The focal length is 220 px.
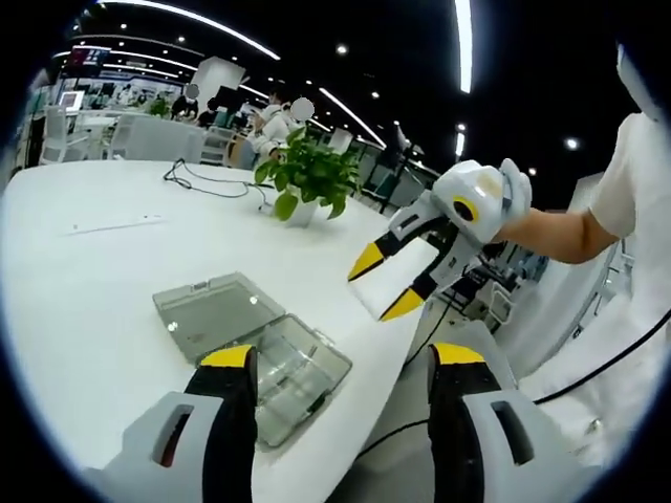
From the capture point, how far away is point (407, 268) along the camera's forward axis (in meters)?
0.86

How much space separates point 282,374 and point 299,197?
53.2 cm

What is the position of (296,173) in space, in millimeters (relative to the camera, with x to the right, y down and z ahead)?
(-133, -233, 632)

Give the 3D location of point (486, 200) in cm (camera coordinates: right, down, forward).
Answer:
(11.8, -4.0, 14.6)

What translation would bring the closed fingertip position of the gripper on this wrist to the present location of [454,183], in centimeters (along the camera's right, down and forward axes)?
(9.2, -11.4, 4.5)

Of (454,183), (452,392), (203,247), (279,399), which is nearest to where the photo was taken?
(452,392)

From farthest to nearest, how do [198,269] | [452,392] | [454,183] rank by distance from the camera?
[198,269]
[454,183]
[452,392]

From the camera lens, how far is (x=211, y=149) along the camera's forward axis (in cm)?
239.7

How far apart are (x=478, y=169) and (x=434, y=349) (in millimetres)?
149

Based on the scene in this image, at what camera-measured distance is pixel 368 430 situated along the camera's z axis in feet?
0.70

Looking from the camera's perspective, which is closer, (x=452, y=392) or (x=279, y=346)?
(x=452, y=392)

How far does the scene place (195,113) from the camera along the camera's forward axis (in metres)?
2.57

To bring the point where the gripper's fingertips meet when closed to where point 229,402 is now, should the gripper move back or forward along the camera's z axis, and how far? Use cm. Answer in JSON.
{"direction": "back", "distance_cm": 5.8}

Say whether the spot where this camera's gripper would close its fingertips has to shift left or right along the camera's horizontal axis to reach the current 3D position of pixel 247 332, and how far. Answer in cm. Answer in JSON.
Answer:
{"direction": "left", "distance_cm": 11.2}

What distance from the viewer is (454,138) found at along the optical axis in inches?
150.67

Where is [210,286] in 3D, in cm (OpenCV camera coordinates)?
(-19.3, 5.4, 28.5)

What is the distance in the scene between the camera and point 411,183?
4.96 m

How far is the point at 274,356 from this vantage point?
26.5 centimetres

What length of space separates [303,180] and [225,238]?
0.956 feet

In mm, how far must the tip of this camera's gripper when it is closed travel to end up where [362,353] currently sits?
263

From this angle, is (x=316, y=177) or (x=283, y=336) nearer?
(x=283, y=336)

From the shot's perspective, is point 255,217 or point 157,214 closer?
point 157,214

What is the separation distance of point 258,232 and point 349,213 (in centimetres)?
81.6

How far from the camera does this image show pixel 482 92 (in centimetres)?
210.8

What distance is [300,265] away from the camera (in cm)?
52.0

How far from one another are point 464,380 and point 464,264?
158 millimetres

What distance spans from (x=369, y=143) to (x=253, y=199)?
193.46 inches
